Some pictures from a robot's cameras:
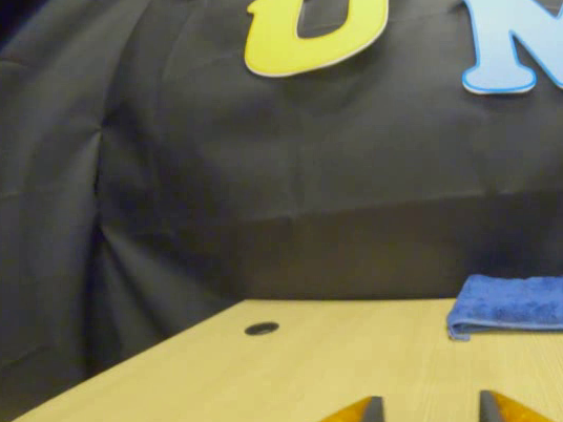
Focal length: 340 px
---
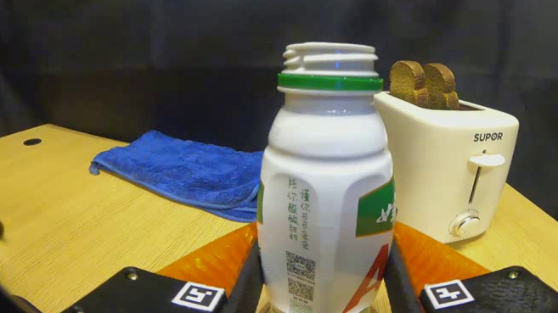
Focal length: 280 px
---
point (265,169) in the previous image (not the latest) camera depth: 64.6 cm.
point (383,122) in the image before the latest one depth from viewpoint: 53.8 cm.
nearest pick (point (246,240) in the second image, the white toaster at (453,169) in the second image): Point (246,240) in the second image.
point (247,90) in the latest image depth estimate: 43.2 cm.
